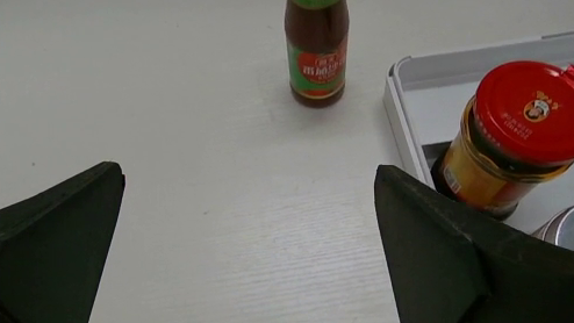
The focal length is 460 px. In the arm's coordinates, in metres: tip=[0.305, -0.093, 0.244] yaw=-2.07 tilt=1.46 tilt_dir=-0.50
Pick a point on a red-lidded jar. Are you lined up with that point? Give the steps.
Red-lidded jar: pixel (532, 117)
Spot straight below the gripper: (280, 314)
Error right in the picture ~ 0.147 m
Error up in the picture ~ 0.071 m
Picture right, in the arm's axes = (cos(yaw), sin(yaw)) = (cos(-2.07), sin(-2.07)) = (-0.479, -0.878)
Picture up, in the arm's axes = (-sin(yaw), cos(yaw)) = (0.878, -0.479)
Move = error right * picture right + error up * picture up = 0.147 * (-0.479, -0.878) + 0.071 * (0.878, -0.479) = (-0.008, -0.163) m
Target = tip + move = (0.305, -0.093) + (-0.008, -0.163) = (0.297, -0.256) m
Length of the move = sqrt((-0.008)**2 + (-0.163)**2) = 0.163 m
Lined up (within 0.02 m)? 0.163 >= 0.02, so no
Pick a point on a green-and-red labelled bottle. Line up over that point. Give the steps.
Green-and-red labelled bottle: pixel (315, 22)
Spot straight below the gripper: (280, 314)
Error right in the picture ~ 0.036 m
Error up in the picture ~ 0.185 m
Picture right, in the arm's axes = (cos(yaw), sin(yaw)) = (cos(-2.07), sin(-2.07)) = (-0.479, -0.878)
Picture up, in the arm's axes = (-sin(yaw), cos(yaw)) = (0.878, -0.479)
Move = error right * picture right + error up * picture up = 0.036 * (-0.479, -0.878) + 0.185 * (0.878, -0.479) = (0.145, -0.120) m
Target = tip + move = (0.305, -0.093) + (0.145, -0.120) = (0.450, -0.213) m
Length of the move = sqrt(0.145**2 + (-0.120)**2) = 0.188 m
Lined up to begin with (within 0.02 m)? 0.188 >= 0.02, so no
